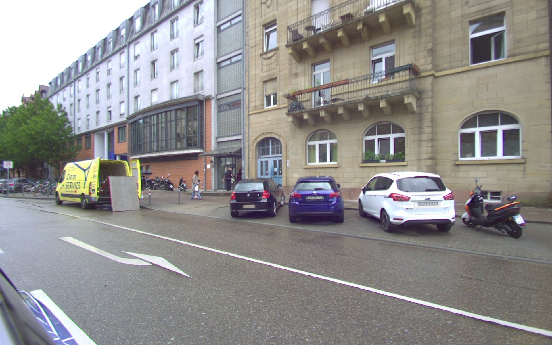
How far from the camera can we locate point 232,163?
23464 mm

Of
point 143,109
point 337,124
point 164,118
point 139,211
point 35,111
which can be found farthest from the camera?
point 35,111

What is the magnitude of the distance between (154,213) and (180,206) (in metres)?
1.69

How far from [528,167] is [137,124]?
1145 inches

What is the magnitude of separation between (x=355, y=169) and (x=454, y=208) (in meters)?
7.16

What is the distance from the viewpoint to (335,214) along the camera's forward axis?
28.4 ft

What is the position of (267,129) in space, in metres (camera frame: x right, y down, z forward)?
(-0.28, -2.62, 18.40)

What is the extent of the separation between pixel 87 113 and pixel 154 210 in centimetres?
3400

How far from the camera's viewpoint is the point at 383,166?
522 inches

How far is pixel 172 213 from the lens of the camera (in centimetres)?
1250

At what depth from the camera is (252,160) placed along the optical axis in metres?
19.2

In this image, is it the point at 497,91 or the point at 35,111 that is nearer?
the point at 497,91

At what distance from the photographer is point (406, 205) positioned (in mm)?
7126

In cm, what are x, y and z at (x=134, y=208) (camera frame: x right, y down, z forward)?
(-668, 175, 1396)

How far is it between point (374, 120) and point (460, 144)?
363cm

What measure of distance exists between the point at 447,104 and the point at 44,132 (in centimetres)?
4111

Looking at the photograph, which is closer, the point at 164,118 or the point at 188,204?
the point at 188,204

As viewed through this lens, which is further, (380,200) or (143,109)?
(143,109)

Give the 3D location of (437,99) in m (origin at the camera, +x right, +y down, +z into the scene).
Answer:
(7.09, -2.99, 12.27)

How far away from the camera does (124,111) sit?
32.5m

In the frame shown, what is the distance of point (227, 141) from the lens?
21.3 meters

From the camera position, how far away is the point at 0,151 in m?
45.9

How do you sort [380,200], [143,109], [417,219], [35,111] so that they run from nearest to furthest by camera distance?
[417,219]
[380,200]
[143,109]
[35,111]
